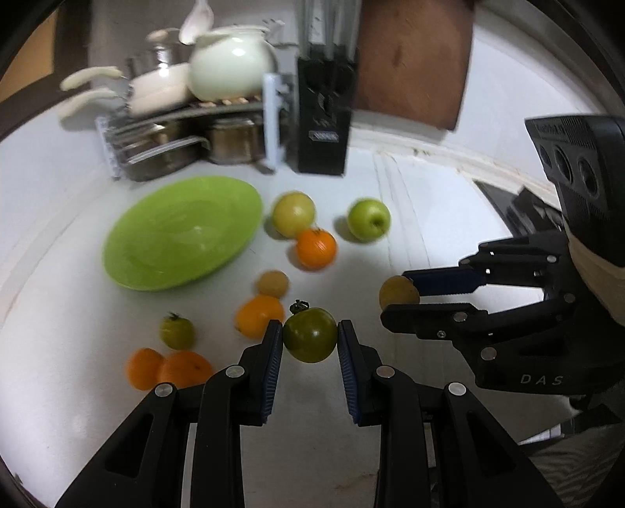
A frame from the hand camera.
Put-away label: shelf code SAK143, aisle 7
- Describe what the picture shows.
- Black robot grippers hold small round fruits over a white surface with more fruit, a green plate, pots on a rack and a black knife block.
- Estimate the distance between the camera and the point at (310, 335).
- 11.0 cm.
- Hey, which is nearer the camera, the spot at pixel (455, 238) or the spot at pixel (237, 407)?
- The spot at pixel (237, 407).
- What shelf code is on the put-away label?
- SAK143
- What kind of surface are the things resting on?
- A white countertop or tabletop
